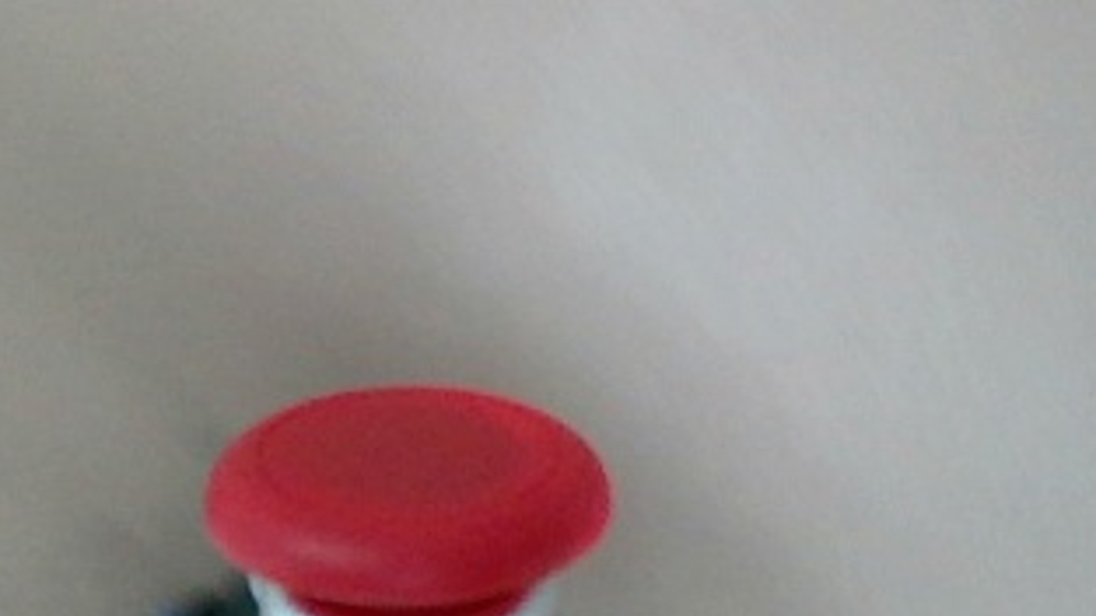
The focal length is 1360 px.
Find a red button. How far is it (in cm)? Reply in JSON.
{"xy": [407, 512], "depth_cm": 12.4}
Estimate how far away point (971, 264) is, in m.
0.351
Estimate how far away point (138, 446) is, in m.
0.362
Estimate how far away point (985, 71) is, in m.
0.350
